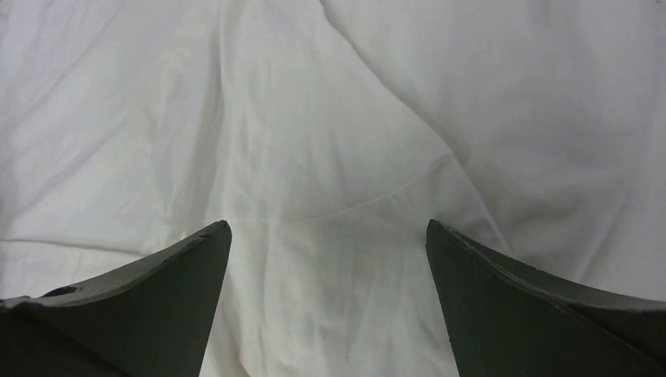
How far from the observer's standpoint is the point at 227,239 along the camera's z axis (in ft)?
0.476

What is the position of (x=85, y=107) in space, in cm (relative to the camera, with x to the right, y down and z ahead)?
(-21.2, -7.1, 29.0)

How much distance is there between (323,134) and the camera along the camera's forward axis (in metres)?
0.182

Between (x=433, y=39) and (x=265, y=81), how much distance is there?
0.098 meters

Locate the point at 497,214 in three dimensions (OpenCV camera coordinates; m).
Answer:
(0.070, 0.010, 0.142)

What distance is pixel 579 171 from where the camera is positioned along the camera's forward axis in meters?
0.130

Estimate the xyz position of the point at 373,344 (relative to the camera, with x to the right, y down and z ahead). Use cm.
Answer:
(2.0, 7.5, 16.5)

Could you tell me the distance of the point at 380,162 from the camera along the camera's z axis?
16.7 centimetres

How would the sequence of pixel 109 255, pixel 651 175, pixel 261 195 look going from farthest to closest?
pixel 109 255
pixel 261 195
pixel 651 175

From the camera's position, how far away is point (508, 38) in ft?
0.469

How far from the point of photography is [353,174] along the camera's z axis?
0.567 ft

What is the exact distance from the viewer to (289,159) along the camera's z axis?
191mm

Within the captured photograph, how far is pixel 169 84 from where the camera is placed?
241mm

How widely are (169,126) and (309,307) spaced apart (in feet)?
0.525

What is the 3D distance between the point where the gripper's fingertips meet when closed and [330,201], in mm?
31

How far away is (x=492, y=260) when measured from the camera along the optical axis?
3.82 inches

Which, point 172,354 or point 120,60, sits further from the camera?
point 120,60

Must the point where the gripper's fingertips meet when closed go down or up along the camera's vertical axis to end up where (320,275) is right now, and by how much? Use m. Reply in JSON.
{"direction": "down", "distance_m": 0.028}

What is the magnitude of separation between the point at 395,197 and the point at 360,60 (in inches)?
2.86

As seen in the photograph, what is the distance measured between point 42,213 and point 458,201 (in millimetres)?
371

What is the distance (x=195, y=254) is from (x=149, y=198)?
0.161 metres

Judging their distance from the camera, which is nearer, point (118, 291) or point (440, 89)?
point (118, 291)

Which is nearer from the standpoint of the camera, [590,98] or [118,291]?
[118,291]

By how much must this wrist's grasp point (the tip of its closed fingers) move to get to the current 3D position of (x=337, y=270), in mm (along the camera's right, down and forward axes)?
(4, 24, 26)

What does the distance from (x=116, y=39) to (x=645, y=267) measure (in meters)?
0.358

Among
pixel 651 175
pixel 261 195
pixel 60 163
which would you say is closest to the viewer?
pixel 651 175

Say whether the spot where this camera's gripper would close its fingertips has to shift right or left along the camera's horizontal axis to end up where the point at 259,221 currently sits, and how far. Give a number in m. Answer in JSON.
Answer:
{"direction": "left", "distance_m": 0.041}
